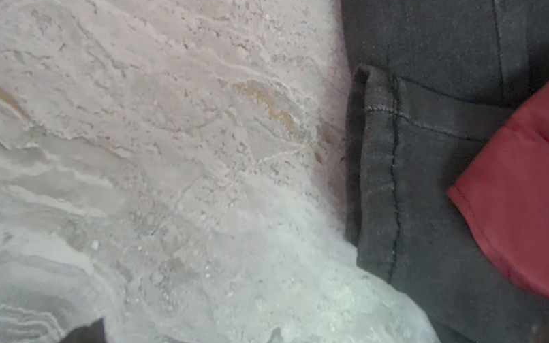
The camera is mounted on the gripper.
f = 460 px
Prompt: Give the depth of point [398, 66] relative to the camera.
Response: About 7.5 in.

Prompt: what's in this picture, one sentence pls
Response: A dark grey fabric garment with visible stitching lies on a pale stone-like surface, with something red overlapping it at the right edge.

Prompt: I'd like the distance from the camera to the dark grey garment at [447, 3].
Response: About 7.0 in.

Prompt: Depth of point [495, 200] from the viewer?
Response: About 6.8 in.

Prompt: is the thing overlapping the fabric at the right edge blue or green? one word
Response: Red

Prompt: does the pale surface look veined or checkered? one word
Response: Veined

Prompt: Give the depth of point [159, 43] relative to the camera.
Response: About 7.2 in.

